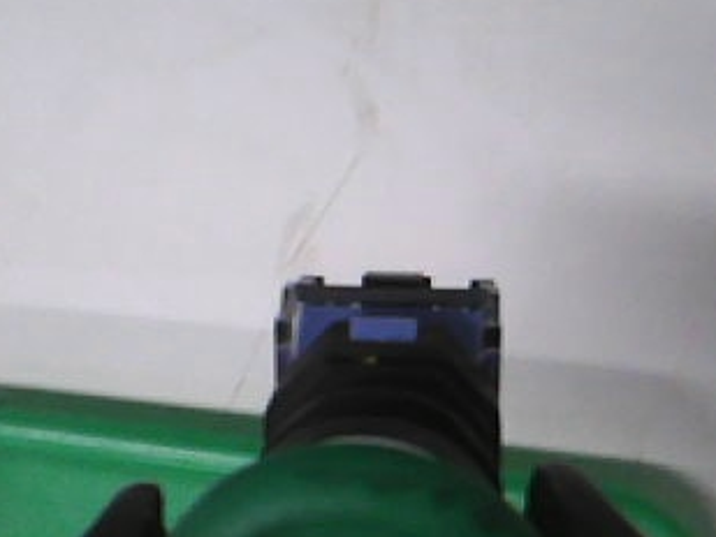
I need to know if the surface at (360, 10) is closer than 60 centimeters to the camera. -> Yes
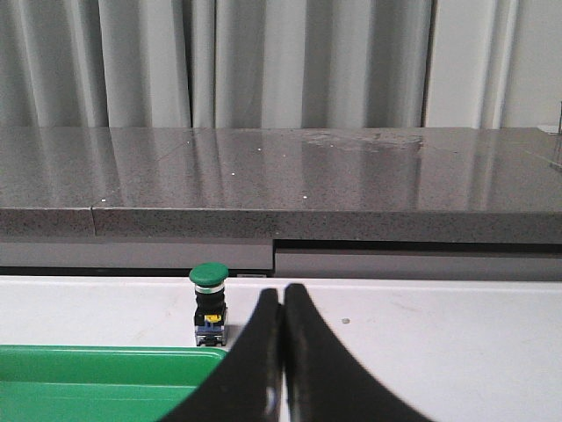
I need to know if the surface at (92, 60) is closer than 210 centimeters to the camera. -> Yes
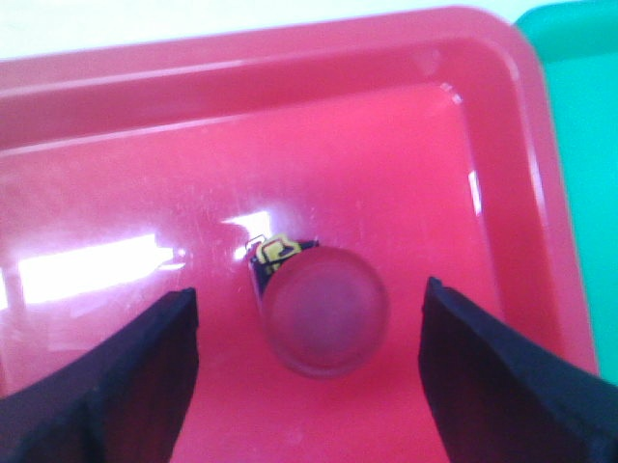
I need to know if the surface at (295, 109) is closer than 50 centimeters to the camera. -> Yes
